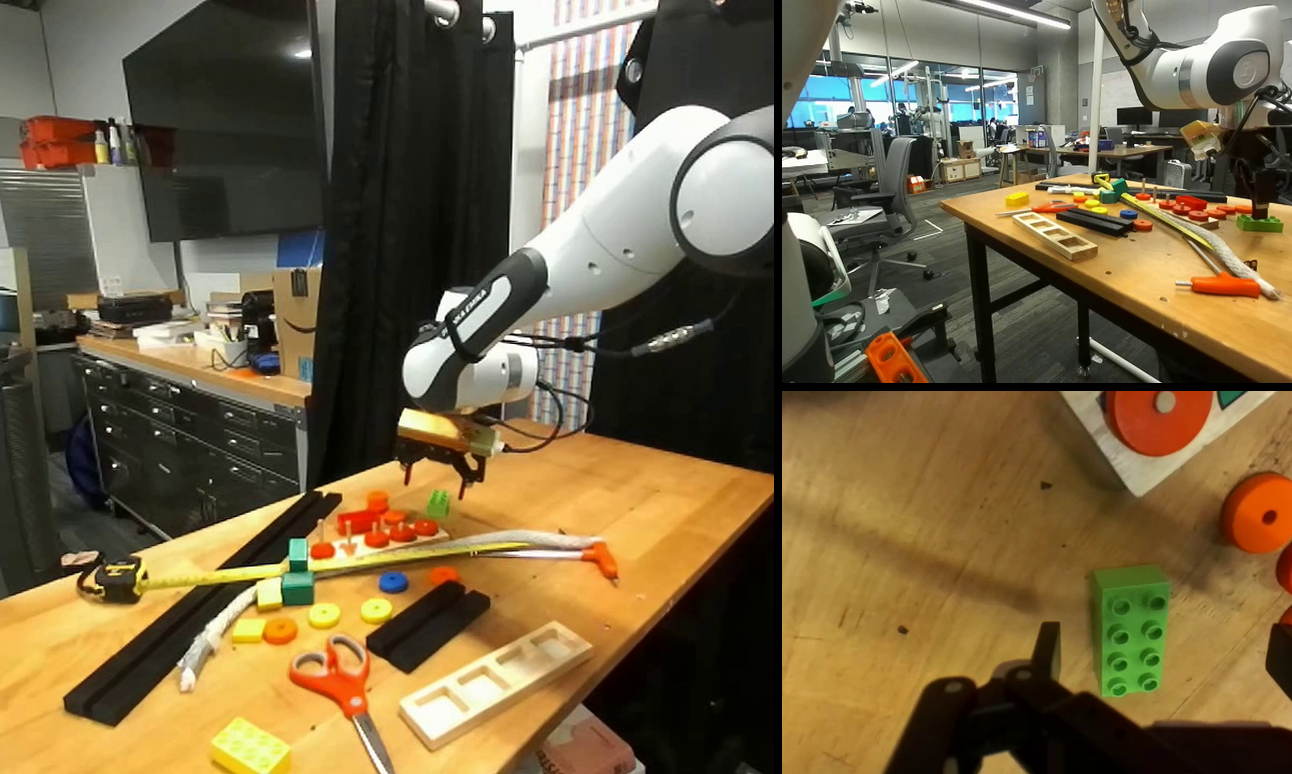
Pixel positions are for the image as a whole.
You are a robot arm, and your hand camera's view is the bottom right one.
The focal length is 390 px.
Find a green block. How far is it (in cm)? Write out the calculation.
Pixel: (1132, 633)
Edge pixels: (1093, 634), (1166, 629)
Span in pixels = sqrt((1166 - 1093)**2 + (634 - 629)**2) = 73 px
True span ~ 3.3 cm
Distance = focal length * true span / span in pixels = 390 * 3.3 / 73 = 17.6 cm
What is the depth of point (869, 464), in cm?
14.0
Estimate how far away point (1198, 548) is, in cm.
18.5
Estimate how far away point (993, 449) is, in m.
0.14
